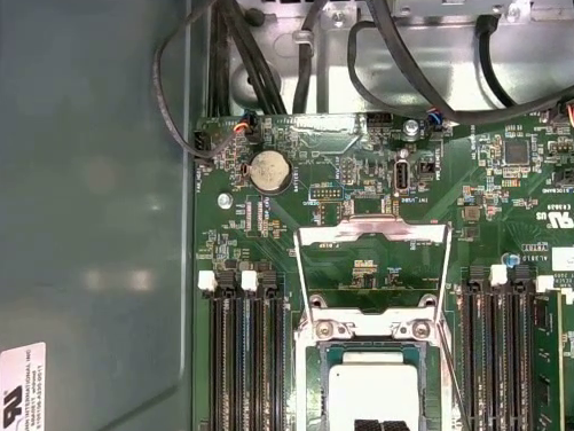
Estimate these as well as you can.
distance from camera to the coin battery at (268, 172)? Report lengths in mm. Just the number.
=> 224
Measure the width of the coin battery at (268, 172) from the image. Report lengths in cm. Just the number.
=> 2.3
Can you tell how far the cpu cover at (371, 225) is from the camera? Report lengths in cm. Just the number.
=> 22.3
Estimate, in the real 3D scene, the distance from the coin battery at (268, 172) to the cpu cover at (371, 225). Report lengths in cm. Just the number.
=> 5.7
